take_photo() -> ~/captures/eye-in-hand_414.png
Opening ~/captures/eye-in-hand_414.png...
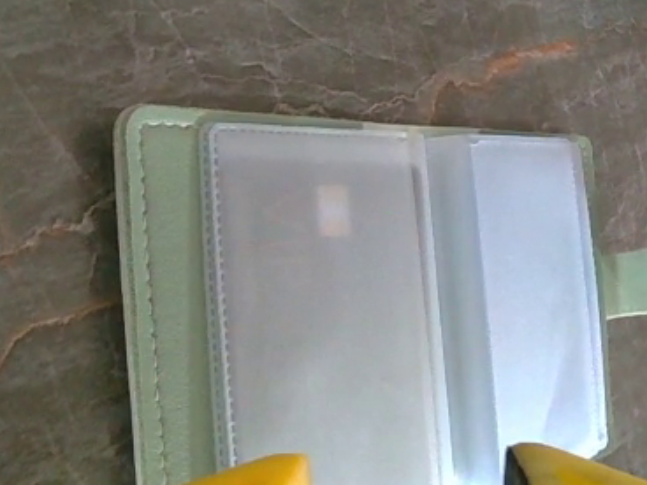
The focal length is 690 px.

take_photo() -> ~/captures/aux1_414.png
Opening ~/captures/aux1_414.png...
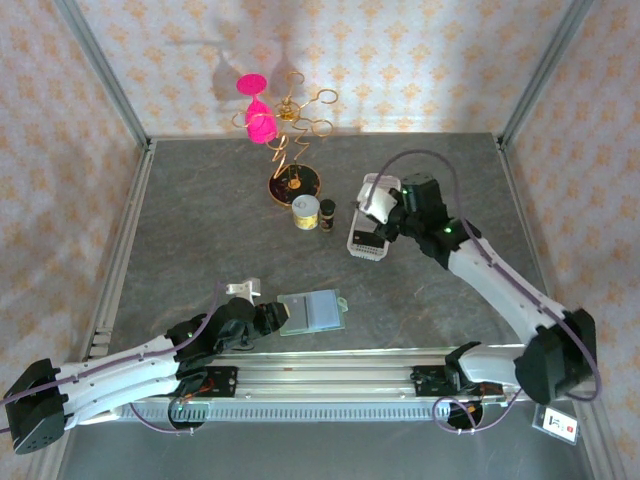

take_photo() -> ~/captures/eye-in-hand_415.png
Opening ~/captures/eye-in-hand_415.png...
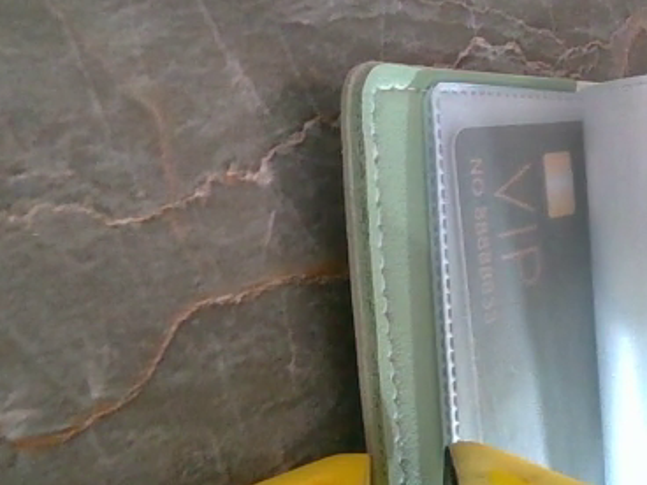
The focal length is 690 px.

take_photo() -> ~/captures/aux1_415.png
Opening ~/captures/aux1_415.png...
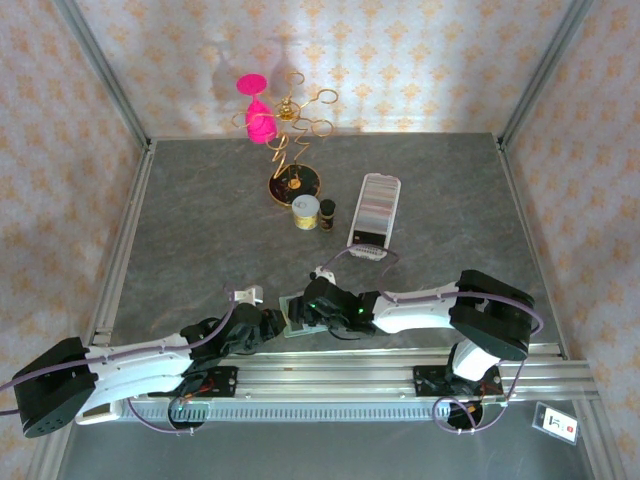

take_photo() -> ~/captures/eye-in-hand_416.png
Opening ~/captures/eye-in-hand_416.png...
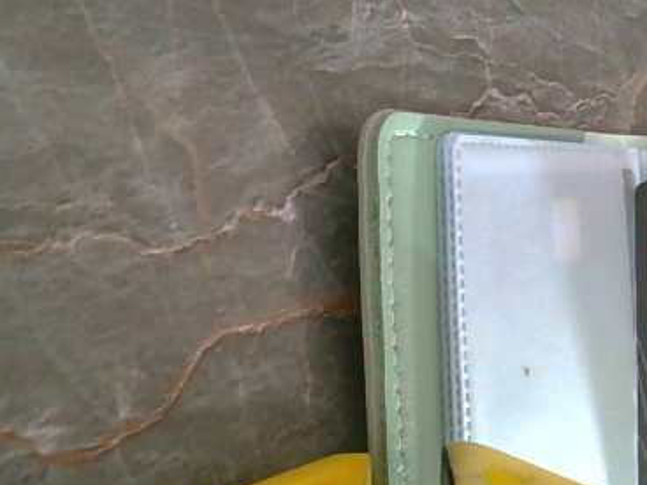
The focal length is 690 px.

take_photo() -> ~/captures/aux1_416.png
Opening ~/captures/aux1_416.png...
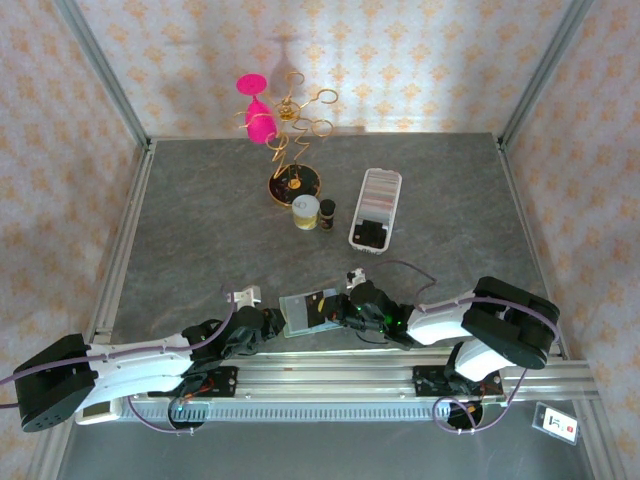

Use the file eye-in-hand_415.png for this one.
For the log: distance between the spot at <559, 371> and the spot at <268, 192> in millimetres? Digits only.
58
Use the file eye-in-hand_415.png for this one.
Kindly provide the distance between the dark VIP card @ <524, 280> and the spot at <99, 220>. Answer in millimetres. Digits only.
63
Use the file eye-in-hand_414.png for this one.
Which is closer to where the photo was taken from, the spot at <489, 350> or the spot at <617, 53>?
spot at <489, 350>
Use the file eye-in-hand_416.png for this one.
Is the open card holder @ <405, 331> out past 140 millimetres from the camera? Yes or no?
No
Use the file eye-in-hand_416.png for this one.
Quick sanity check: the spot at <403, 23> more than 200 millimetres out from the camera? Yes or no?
No
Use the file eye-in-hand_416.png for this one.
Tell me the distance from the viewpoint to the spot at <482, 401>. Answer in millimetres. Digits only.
103
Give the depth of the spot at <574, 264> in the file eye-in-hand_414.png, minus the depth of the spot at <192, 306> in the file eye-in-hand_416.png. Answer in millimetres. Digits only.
111
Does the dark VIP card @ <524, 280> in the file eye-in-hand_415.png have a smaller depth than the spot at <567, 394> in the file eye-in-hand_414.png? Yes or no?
Yes
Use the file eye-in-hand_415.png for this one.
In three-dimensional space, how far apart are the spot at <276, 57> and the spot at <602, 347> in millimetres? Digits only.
75
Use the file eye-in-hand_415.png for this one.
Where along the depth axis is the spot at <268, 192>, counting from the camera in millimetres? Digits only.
92
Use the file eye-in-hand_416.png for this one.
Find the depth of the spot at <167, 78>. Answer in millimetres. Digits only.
87
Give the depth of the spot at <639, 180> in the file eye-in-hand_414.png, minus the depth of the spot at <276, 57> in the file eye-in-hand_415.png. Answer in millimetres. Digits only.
159
